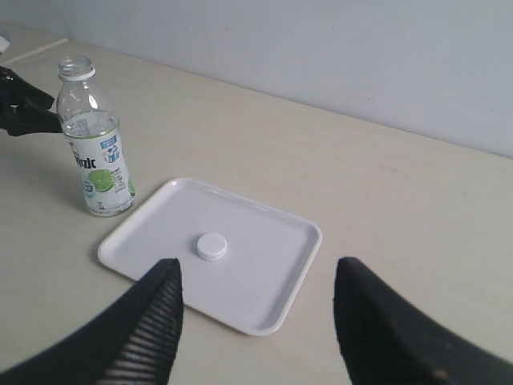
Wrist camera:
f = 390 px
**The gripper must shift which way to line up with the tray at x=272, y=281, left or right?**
right

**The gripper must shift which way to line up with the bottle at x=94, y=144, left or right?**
left

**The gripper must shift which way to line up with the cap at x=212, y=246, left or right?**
left

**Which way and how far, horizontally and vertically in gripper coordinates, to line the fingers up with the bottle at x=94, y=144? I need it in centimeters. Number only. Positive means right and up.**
-19.5, -5.9

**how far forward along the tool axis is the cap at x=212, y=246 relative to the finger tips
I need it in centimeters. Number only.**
36.2

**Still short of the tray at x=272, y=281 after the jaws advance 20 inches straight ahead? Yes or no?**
no

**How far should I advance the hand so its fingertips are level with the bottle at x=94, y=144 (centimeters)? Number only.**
37.3

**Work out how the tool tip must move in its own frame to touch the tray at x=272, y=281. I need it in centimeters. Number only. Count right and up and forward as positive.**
2.4, -22.8, 32.7

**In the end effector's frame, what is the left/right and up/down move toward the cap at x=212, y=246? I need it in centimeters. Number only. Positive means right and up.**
-5.5, -19.7

